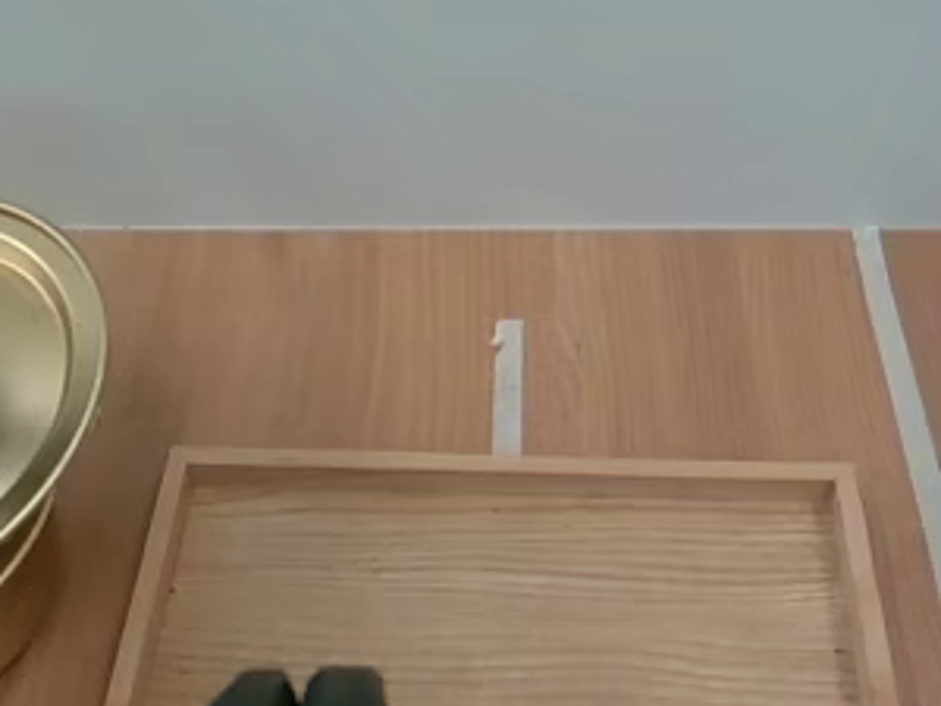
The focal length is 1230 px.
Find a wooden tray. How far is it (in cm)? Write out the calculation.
Location: (632, 657)
Opposite edges: (117, 660), (894, 698)
Size in the image = √((894 − 117)² + (698 − 660)²) = 778 px
Physical size ≈ 25.8 cm
Depth = focal length × physical size / size in the image = 1230 × 25.8 / 778 = 40.8 cm
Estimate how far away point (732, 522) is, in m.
0.457
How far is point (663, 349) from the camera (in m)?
0.524
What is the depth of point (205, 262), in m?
0.576
